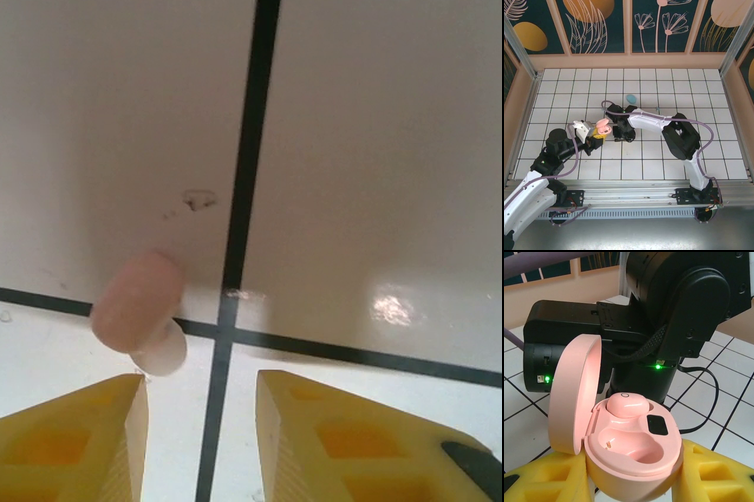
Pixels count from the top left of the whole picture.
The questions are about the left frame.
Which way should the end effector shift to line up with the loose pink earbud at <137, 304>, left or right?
Left.
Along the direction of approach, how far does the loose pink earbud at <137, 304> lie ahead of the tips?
Approximately 1.0 centimetres.
